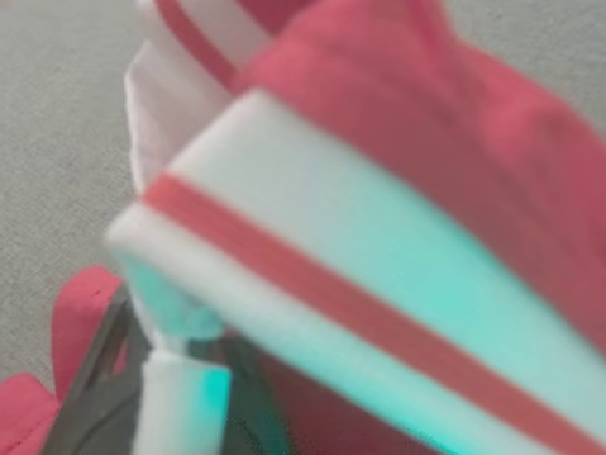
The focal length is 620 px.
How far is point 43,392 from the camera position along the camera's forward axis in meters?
0.160

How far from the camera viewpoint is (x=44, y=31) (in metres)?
0.373

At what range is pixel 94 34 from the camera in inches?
13.77

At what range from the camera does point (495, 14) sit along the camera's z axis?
0.277 m

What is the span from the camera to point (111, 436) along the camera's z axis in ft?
0.222

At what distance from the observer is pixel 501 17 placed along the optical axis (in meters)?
0.275

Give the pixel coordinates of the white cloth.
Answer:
(163, 450)

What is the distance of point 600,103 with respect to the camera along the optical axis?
0.229 meters

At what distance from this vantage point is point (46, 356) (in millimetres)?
207

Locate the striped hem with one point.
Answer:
[433, 266]
